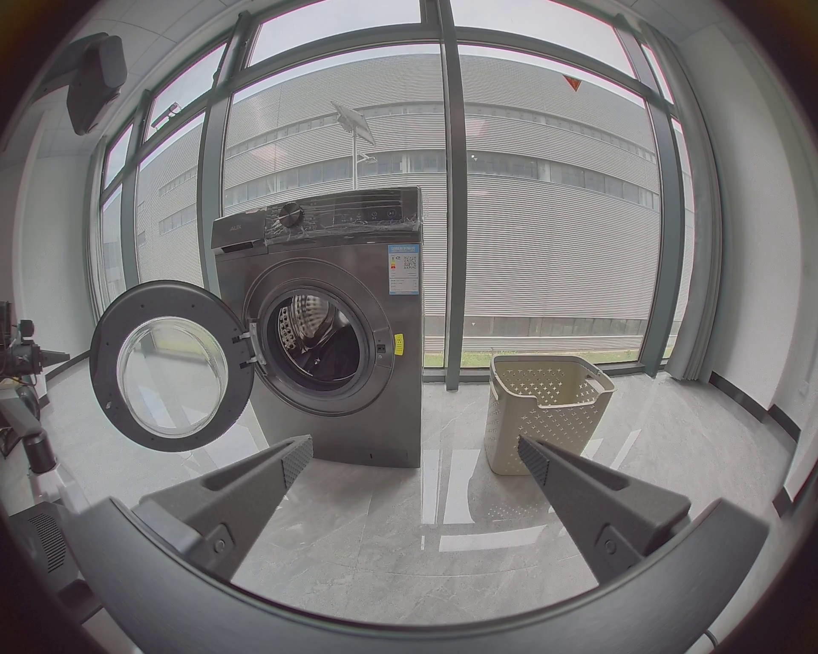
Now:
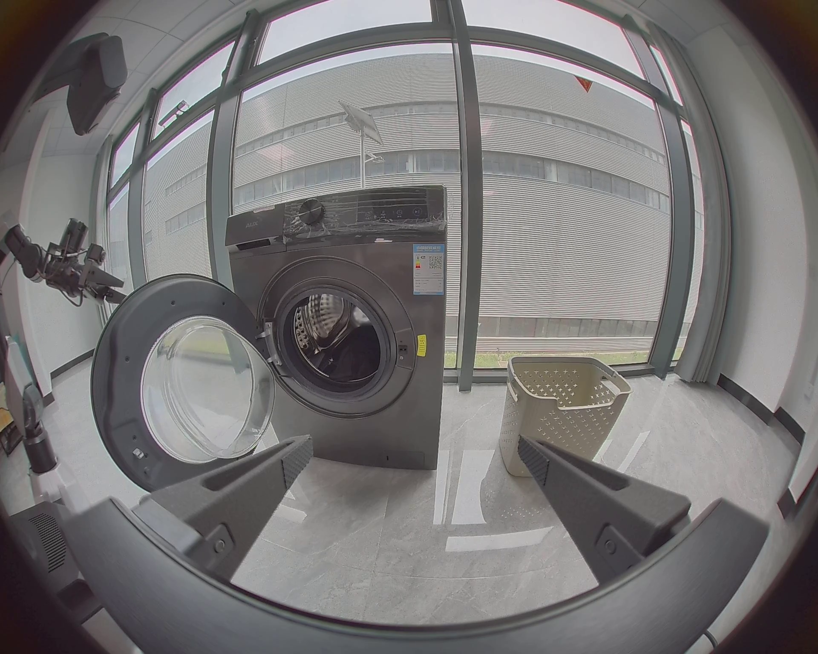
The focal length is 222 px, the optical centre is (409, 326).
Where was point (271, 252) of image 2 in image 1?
[254, 254]
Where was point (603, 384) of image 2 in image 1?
[588, 383]
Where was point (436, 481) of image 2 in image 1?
[420, 480]
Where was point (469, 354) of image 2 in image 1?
[455, 353]
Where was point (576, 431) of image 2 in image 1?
[558, 429]
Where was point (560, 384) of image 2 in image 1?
[545, 383]
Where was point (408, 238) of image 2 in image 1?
[383, 239]
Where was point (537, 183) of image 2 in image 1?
[529, 183]
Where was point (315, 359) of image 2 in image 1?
[301, 359]
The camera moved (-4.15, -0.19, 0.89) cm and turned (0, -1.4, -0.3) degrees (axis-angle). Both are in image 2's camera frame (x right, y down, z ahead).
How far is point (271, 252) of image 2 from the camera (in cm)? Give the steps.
Same point in image 1: (254, 254)
Lens distortion: too large to triangulate
Estimated depth: about 48.0 cm
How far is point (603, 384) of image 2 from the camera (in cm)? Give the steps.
Same point in image 1: (588, 383)
Lens distortion: too large to triangulate
Estimated depth: about 61.3 cm
